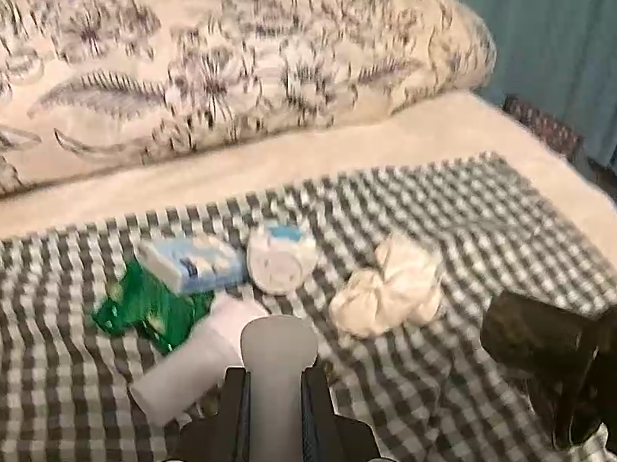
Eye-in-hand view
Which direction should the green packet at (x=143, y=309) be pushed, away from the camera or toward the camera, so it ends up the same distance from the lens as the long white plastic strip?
toward the camera
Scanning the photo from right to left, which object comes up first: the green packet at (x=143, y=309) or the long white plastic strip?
the long white plastic strip
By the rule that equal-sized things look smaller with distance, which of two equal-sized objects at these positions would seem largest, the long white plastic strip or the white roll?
the long white plastic strip
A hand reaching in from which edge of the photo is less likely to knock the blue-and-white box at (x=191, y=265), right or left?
right
